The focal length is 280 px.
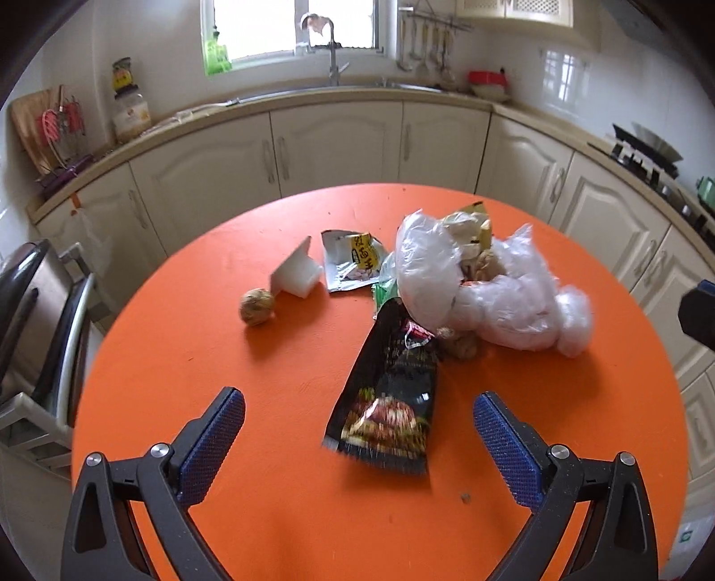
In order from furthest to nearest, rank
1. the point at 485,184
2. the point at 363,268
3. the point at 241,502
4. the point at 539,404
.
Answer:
the point at 485,184 > the point at 363,268 > the point at 539,404 > the point at 241,502

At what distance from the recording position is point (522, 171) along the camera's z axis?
3.173 feet

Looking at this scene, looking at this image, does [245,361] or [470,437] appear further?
[245,361]

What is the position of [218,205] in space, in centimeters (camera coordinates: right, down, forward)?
(-49.6, -34.5, 87.9)

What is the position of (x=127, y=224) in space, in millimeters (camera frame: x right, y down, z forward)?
(-815, -280, 728)

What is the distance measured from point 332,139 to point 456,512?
104.8 centimetres

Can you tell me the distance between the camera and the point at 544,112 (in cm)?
109.3

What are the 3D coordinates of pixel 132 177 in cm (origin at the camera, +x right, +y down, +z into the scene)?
(-73.5, -41.1, 63.8)

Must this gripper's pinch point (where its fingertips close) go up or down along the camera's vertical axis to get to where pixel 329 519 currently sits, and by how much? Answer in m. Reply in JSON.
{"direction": "down", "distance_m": 0.130}

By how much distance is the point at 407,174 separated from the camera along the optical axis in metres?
1.13

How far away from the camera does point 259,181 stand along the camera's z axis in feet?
2.92

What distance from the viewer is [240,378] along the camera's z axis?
0.24m

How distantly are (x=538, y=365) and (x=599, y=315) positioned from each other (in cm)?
16.4

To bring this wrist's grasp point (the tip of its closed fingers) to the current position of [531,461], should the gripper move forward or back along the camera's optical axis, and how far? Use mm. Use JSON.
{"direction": "back", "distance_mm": 64}

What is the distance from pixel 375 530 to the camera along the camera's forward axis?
0.540 ft

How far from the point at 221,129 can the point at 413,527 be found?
100.6cm

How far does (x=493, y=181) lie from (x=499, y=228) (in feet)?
3.14

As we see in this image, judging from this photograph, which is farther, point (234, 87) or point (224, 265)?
point (234, 87)

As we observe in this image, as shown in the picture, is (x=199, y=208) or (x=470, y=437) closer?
(x=470, y=437)

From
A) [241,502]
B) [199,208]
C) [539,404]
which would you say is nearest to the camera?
[241,502]

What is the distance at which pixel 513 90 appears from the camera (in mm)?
1205

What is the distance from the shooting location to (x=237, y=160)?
796mm

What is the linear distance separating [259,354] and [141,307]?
194 mm

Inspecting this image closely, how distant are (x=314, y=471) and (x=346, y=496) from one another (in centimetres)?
3.3

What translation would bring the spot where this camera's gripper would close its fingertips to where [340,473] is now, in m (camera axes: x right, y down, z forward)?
(-0.014, 0.098, 0.064)

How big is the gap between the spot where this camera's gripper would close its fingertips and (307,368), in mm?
136

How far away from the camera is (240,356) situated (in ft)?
0.85
